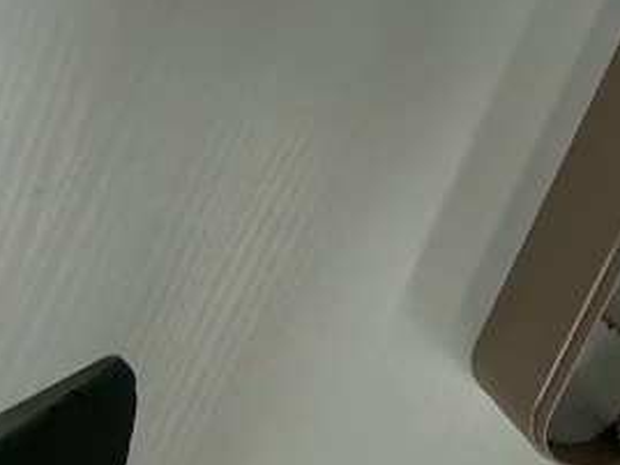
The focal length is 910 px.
point column 132, row 406 or point column 220, row 433 farther away:
point column 220, row 433
viewer distance to point column 185, row 385:
13.8 in
true distance point column 185, row 385 to point column 220, row 433:
1.1 in
point column 333, row 330 camera range:
14.2 in
point column 33, row 173 camera distance:
12.1 in
